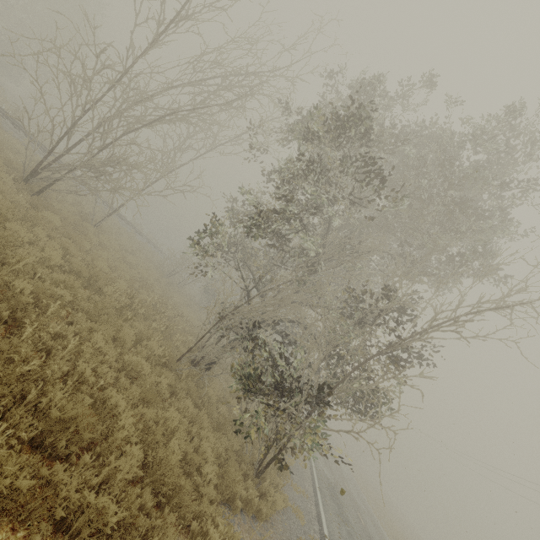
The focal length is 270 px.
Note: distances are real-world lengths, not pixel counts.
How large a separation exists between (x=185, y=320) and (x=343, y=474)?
20135mm

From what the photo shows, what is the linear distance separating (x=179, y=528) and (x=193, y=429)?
9.56ft

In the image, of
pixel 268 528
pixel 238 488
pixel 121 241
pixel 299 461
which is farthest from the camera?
pixel 121 241

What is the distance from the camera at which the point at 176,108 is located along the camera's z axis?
1275cm

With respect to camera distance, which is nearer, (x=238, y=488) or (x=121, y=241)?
(x=238, y=488)

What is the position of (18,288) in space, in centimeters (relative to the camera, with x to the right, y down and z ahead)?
(-490, 37, 527)

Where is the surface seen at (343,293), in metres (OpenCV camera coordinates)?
(2.41, 0.76, 8.82)

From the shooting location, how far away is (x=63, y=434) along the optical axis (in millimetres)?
3791

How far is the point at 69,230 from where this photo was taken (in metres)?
11.6

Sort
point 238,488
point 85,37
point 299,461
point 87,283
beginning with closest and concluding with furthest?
point 238,488 < point 87,283 < point 299,461 < point 85,37

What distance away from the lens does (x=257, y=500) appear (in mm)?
6699

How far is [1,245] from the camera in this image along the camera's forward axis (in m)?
6.04

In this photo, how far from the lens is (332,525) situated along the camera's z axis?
10.8 metres

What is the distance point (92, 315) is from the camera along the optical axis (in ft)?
24.5

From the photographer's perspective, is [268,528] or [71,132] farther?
[71,132]

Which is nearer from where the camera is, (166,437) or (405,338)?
(166,437)

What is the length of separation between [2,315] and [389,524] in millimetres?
31906

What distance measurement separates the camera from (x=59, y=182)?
17031 millimetres

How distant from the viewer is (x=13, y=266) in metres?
5.86
